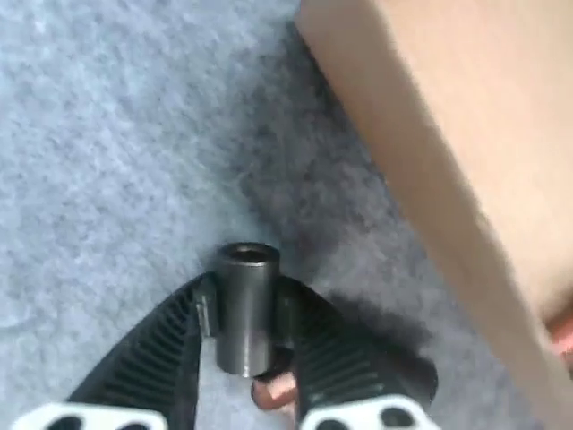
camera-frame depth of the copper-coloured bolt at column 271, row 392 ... 11.1 cm
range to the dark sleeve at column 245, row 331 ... 10.7 cm
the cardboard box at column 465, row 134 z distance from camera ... 11.2 cm
